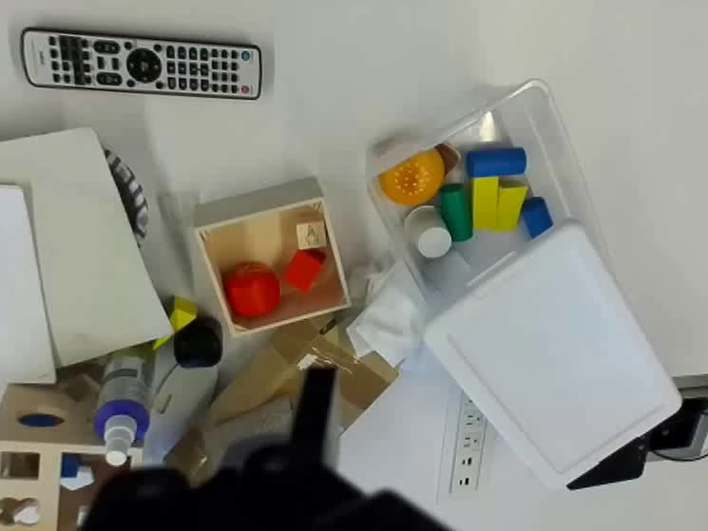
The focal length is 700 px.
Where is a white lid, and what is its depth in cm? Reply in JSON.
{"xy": [537, 342], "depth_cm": 72.8}
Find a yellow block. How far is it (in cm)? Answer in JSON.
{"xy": [483, 183], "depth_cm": 75.3}
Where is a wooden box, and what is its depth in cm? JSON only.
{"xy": [246, 226], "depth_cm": 73.5}
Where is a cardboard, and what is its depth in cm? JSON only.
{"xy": [309, 342], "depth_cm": 79.9}
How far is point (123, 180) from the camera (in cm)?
65.8
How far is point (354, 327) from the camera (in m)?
0.78
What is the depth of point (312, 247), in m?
0.76
